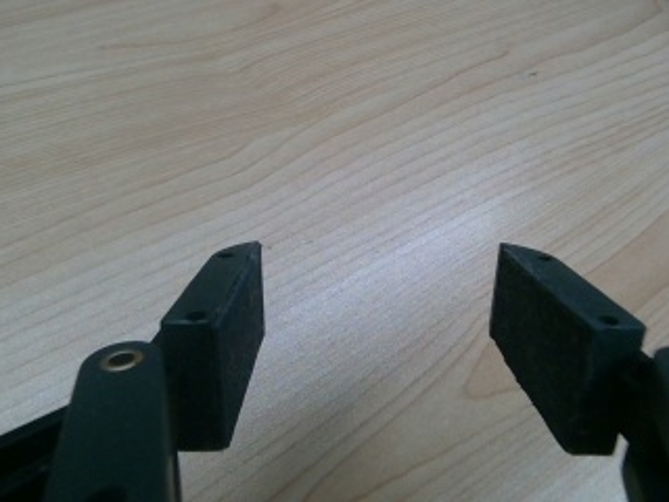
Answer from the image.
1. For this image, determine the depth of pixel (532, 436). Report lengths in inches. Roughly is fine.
5 in
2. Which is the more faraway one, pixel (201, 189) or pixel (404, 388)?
pixel (201, 189)
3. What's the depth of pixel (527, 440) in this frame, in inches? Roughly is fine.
5 in
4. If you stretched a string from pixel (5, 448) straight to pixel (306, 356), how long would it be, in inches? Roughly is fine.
4 in
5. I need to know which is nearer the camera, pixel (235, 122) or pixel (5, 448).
pixel (5, 448)
